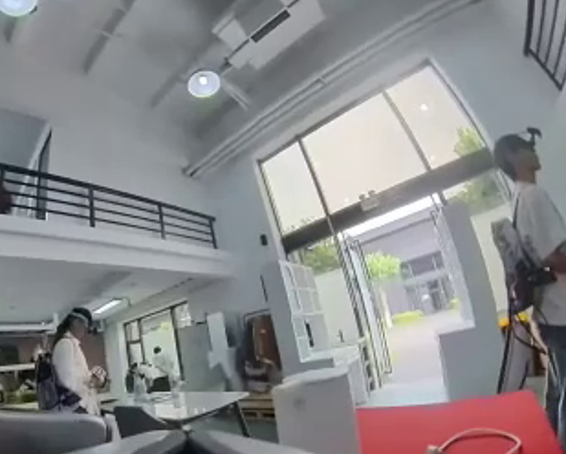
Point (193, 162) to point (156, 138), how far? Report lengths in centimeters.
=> 79.2 cm.
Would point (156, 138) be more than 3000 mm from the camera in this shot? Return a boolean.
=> True
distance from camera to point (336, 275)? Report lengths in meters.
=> 3.978 m.
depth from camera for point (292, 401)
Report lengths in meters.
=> 0.400 m.
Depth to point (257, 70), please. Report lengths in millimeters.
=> 4394 mm.
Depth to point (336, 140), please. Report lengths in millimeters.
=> 4400 mm.
